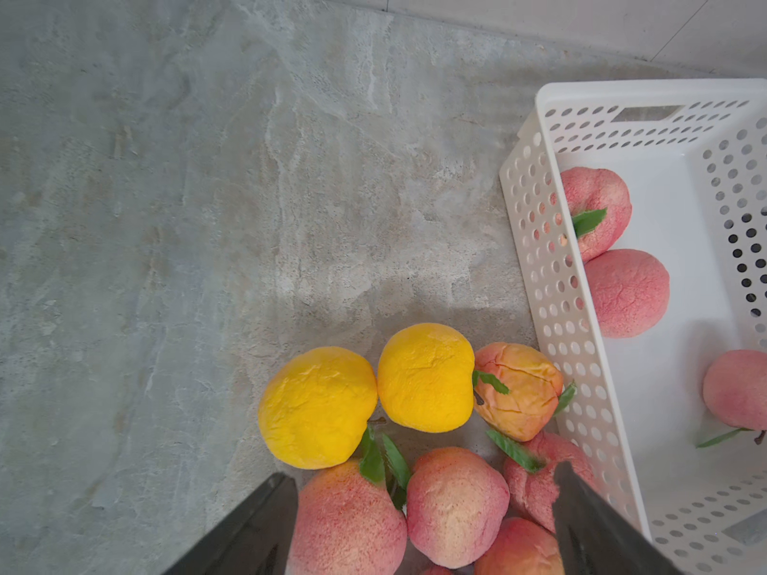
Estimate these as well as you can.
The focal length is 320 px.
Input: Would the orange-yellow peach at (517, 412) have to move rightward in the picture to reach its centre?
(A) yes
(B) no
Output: B
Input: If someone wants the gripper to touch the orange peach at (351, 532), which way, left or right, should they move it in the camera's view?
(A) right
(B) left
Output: B
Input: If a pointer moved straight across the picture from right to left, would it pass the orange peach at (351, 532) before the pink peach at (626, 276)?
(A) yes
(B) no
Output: B
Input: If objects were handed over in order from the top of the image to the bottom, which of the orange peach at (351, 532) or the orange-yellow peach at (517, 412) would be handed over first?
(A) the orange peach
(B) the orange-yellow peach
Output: B
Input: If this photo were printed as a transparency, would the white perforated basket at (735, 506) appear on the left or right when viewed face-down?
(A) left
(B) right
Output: A
